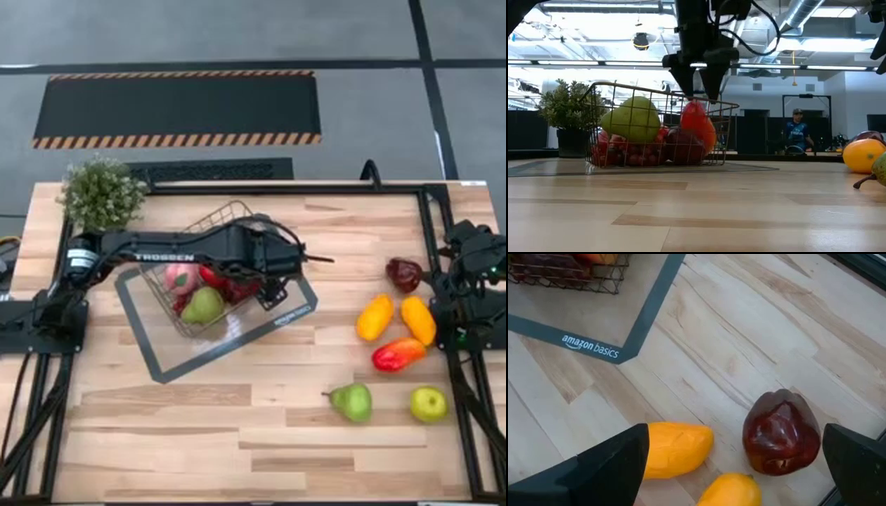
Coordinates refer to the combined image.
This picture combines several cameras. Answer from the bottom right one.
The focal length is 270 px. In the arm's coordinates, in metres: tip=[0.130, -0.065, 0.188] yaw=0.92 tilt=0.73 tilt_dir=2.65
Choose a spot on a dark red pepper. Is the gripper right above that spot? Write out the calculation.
Dark red pepper: pixel (781, 433)
Spot straight below the gripper: (744, 470)
Gap right in the image ≈ 0.034 m
Gap up in the image ≈ 0.027 m
Image right, in the arm's axes = (cos(yaw), sin(yaw)) = (cos(0.92), sin(0.92)) = (0.606, 0.796)
Image up, in the arm's axes = (-sin(yaw), cos(yaw)) = (-0.796, 0.606)
Move = gap right × image right + gap up × image up = 0.034 × (0.606, 0.796) + 0.027 × (-0.796, 0.606) = (-0.001, 0.043) m
Goal = tip + move = (0.130, -0.065) + (-0.001, 0.043) = (0.129, -0.022) m
Distance to move = √((-0.001)² + 0.043²) = 0.043 m
Lined up (within 0.02 m)? 0.043 ≥ 0.02, so no
